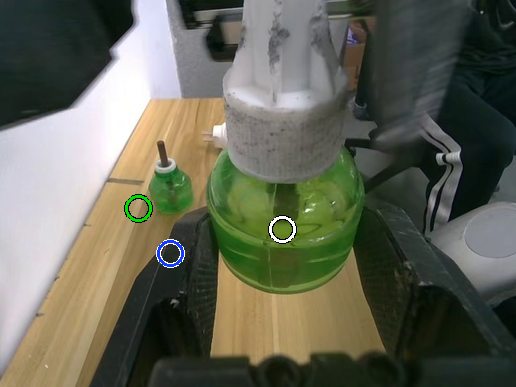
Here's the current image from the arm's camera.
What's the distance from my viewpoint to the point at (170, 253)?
~72 mm
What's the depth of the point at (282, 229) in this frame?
~76 mm
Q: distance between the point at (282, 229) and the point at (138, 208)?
~310 mm
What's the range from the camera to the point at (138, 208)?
~353 mm
